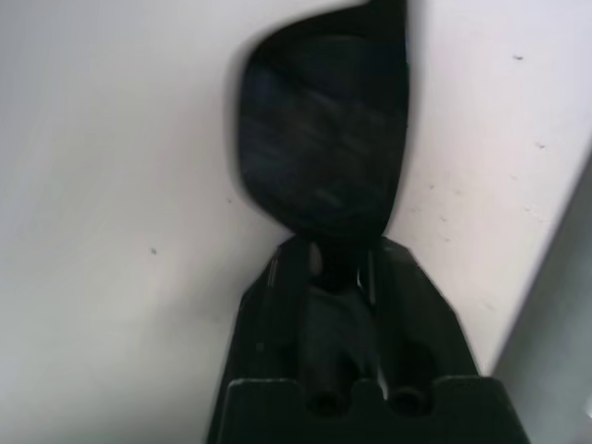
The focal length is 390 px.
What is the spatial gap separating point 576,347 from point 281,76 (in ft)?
0.442

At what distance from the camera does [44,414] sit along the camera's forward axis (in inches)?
5.84

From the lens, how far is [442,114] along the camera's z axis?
0.394ft

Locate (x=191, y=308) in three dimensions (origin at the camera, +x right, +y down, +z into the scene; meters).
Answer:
(-0.037, 0.031, 0.137)

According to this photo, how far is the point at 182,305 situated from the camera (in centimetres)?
13.7

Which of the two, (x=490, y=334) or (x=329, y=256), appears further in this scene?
(x=490, y=334)

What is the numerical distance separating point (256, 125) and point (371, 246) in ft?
0.168

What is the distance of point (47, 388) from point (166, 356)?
46 millimetres

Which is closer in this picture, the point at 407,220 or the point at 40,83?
the point at 40,83

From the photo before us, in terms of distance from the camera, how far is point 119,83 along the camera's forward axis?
10.8cm

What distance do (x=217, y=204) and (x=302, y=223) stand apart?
0.028 m

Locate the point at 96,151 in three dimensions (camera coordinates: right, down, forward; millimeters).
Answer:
(-59, -21, 114)

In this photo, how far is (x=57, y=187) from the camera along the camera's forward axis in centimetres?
11.7

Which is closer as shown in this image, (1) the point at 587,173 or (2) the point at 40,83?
(2) the point at 40,83

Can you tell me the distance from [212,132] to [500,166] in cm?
9.4

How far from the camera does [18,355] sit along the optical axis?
138mm

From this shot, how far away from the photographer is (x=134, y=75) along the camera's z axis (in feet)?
0.354

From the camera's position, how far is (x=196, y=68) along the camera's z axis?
109mm

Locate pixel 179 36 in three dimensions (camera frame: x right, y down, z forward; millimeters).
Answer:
(-32, -51, 105)

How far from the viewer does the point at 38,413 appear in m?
0.148
